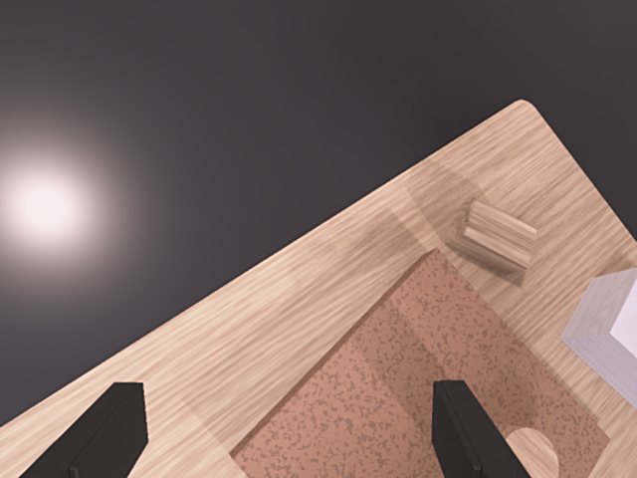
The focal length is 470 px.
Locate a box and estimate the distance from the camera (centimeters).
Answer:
[391, 389], 33.5 centimeters

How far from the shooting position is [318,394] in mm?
320

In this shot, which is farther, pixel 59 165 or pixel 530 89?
pixel 530 89

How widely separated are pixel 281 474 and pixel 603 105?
50.2 centimetres

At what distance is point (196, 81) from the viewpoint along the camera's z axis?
0.391 meters

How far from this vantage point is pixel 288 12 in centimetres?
43.6

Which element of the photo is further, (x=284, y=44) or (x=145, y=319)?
(x=284, y=44)

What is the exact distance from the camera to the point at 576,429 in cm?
36.7

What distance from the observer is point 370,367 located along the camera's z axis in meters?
0.335

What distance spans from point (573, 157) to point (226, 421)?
0.421 metres

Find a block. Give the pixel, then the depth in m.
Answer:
(491, 236), 0.388 m

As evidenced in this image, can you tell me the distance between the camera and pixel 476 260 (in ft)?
1.359

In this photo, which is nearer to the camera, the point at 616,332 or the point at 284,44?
the point at 616,332

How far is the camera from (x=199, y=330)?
13.23 inches

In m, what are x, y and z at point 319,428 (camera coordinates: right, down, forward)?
(0.001, 0.127, 0.314)

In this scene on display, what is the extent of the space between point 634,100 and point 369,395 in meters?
0.469

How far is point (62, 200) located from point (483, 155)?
14.35 inches

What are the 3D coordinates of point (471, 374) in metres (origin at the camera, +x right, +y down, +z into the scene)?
(0.116, 0.103, 0.355)

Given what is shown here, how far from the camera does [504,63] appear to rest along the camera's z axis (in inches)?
19.47
